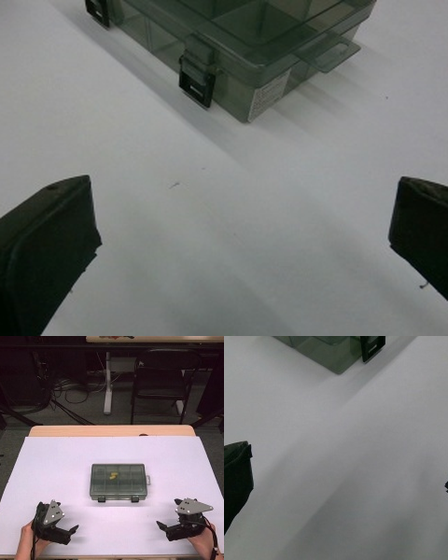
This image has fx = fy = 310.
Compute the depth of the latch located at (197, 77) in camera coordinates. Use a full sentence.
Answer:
The distance from the camera to the latch located at (197, 77) is 0.182 m.
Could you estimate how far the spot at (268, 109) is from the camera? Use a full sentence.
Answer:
In camera coordinates, the spot at (268, 109) has a depth of 0.206 m.
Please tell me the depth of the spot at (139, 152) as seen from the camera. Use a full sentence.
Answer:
The z-distance from the camera to the spot at (139, 152) is 0.176 m.
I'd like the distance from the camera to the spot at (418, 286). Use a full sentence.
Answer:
The image puts the spot at (418, 286) at a depth of 0.148 m.
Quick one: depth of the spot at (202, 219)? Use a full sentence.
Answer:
The z-distance from the camera to the spot at (202, 219) is 0.156 m.
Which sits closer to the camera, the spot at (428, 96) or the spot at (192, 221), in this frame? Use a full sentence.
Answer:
Of the spot at (428, 96) and the spot at (192, 221), the lower depth value goes to the spot at (192, 221).
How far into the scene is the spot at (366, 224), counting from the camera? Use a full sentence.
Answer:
Seen from the camera, the spot at (366, 224) lies at a depth of 0.164 m.
